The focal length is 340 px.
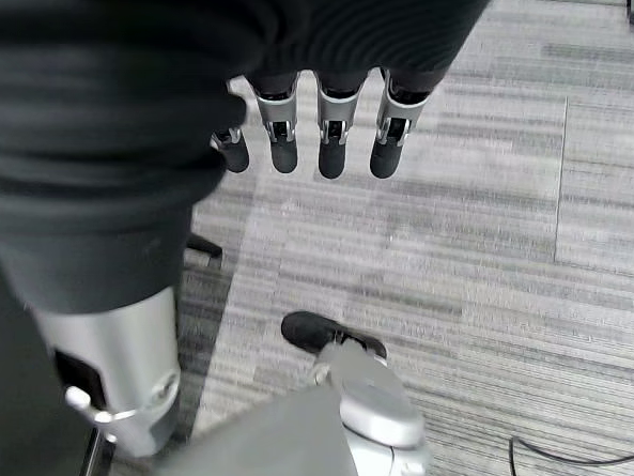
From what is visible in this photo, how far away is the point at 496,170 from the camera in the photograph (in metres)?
0.597

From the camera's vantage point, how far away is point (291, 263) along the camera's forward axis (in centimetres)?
61.4

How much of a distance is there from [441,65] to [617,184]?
0.656 metres

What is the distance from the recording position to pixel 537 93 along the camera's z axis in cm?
61.8

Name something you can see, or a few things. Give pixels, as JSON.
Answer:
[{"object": "floor", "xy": [494, 243]}]

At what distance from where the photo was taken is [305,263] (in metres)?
0.609

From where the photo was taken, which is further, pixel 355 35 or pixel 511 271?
pixel 511 271

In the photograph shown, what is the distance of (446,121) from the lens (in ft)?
2.071

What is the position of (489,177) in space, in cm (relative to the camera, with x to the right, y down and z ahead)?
(29.7, -10.5, 59.6)

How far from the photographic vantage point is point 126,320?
0.069m

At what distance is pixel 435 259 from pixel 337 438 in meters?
0.441

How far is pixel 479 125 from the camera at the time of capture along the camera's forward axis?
24.40 inches

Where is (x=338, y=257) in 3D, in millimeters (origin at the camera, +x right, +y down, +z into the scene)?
(37, 35, 602)

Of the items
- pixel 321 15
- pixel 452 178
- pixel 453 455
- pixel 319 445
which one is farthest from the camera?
pixel 452 178

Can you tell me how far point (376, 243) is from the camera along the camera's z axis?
0.598m

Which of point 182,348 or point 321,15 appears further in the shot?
point 182,348

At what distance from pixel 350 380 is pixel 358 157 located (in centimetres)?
45.2

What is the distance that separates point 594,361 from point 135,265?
0.655 metres
